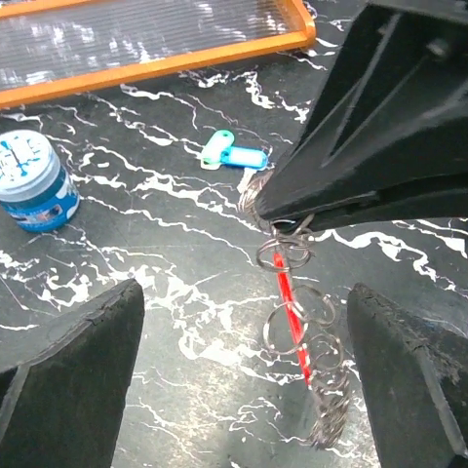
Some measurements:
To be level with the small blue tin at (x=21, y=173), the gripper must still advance 0.18 m.
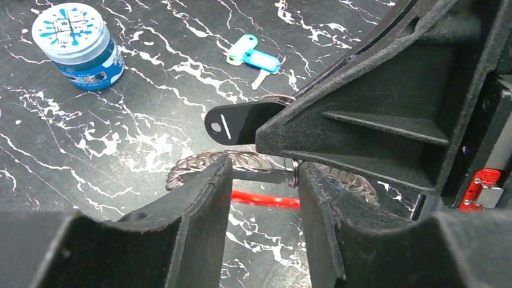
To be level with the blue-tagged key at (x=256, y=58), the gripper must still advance 0.22 m.
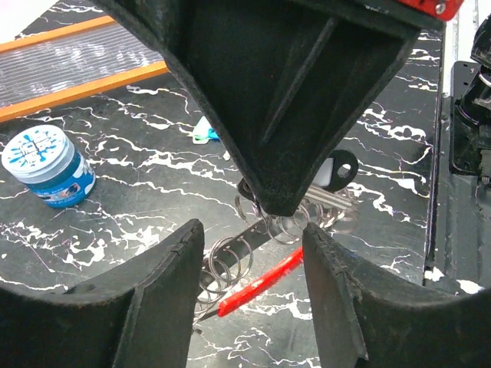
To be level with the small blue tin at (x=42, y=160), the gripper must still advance 0.14 m.
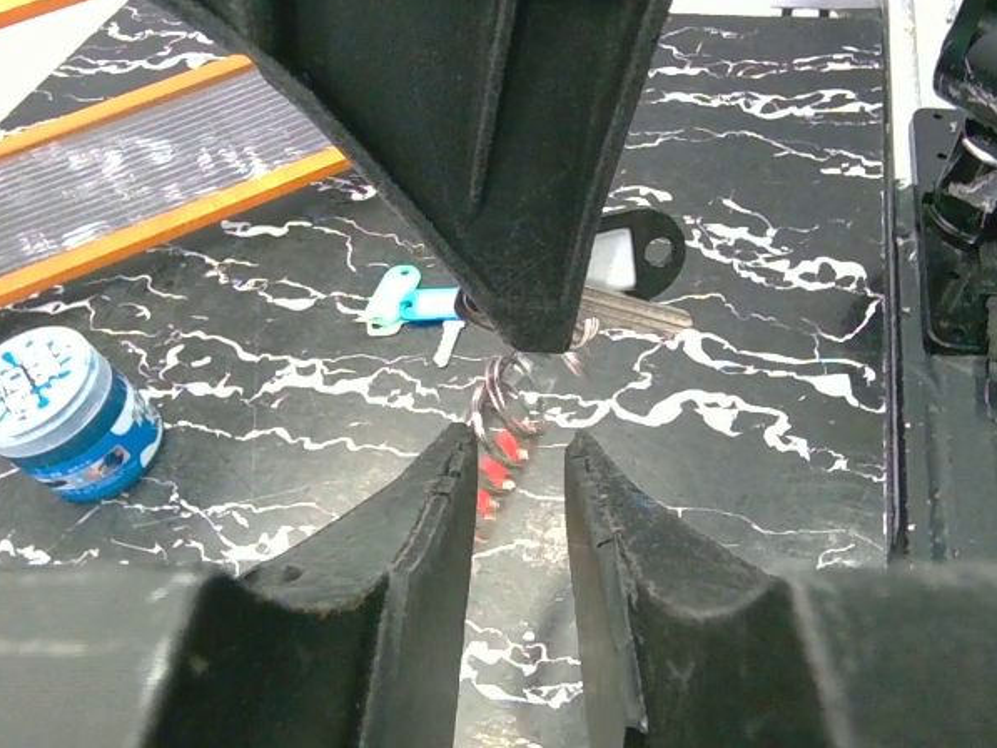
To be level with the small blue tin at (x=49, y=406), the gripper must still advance 0.11 m.
